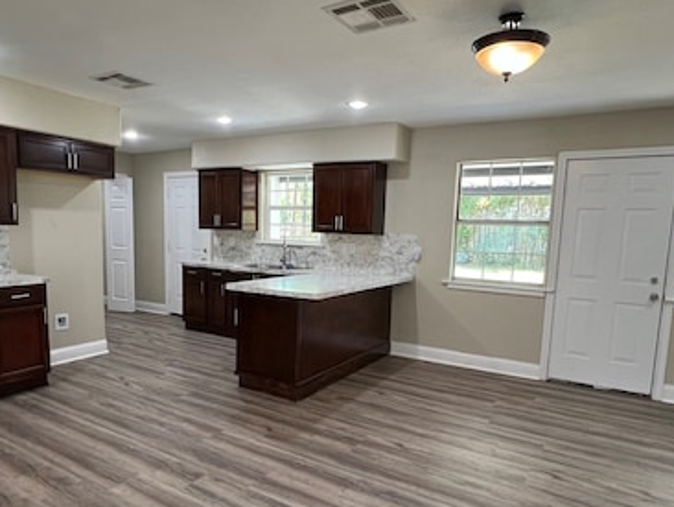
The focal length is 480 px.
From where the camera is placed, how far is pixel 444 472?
9.29 ft

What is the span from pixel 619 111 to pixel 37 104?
5.05 m

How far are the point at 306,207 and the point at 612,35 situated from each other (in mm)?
4014

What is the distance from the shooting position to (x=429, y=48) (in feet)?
10.0

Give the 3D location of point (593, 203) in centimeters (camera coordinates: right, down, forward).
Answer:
(235, -43, 463)

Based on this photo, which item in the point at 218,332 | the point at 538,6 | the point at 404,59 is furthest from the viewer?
the point at 218,332

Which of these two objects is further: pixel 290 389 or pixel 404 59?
pixel 290 389

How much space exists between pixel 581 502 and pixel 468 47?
268 centimetres

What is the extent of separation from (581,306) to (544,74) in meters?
2.28

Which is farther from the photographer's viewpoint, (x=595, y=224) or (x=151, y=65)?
(x=595, y=224)

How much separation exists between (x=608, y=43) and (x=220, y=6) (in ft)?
7.23

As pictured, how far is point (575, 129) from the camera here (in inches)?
185

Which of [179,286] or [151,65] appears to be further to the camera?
[179,286]

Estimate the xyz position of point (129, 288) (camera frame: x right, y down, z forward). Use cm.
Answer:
(-328, 57, 729)

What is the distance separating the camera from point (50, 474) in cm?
253

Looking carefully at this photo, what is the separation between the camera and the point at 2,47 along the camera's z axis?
3.07m

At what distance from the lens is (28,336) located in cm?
377

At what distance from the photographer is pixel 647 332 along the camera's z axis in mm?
4413

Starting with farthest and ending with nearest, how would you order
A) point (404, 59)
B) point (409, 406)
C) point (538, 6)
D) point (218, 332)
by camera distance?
point (218, 332)
point (409, 406)
point (404, 59)
point (538, 6)

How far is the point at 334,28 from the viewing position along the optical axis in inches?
108

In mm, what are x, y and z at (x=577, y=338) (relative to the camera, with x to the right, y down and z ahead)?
(2286, 838, 4689)

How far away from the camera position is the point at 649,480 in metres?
2.89

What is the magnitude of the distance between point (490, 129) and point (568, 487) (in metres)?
3.48
